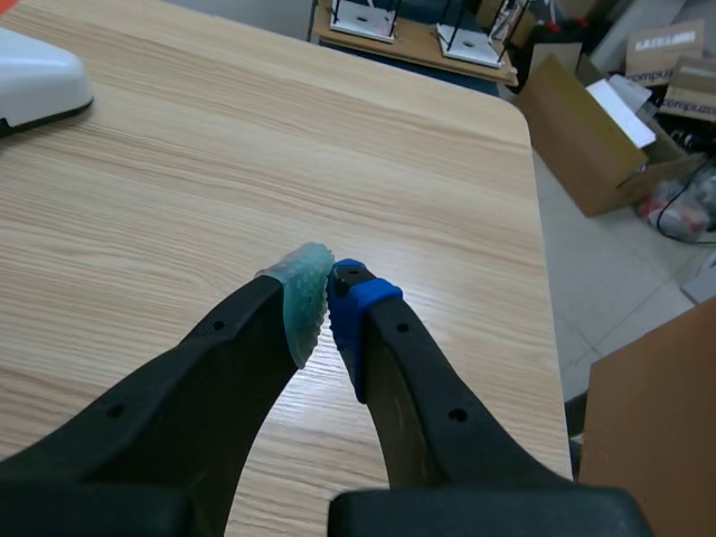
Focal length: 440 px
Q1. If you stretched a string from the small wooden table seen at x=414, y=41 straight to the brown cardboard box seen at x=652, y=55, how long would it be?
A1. approx. 117.3 centimetres

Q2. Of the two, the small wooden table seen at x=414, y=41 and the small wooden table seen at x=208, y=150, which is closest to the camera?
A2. the small wooden table seen at x=208, y=150

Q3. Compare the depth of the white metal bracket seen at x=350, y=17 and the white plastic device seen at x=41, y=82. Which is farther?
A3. the white metal bracket

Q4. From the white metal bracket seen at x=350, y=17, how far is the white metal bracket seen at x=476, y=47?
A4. approx. 32.6 centimetres

